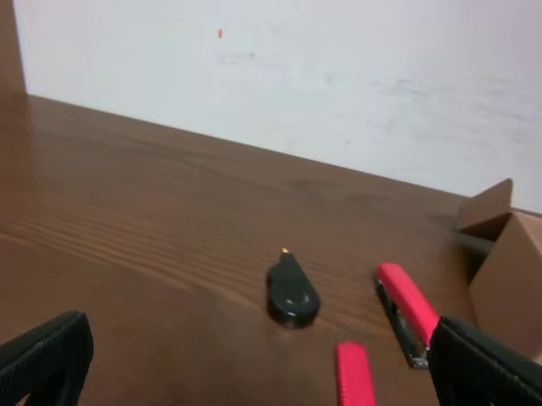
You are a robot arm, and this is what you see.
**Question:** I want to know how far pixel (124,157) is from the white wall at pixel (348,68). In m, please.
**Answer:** Straight line: 0.355 m.

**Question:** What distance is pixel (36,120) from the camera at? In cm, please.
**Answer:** Looks like 57.8 cm.

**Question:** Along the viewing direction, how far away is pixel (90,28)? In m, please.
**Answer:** About 0.587 m.

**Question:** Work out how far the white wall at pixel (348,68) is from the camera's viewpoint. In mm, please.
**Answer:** Roughly 551 mm from the viewpoint.

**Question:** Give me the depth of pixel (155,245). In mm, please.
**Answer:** Pixel (155,245) sits about 373 mm away.

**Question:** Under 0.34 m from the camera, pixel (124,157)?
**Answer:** no

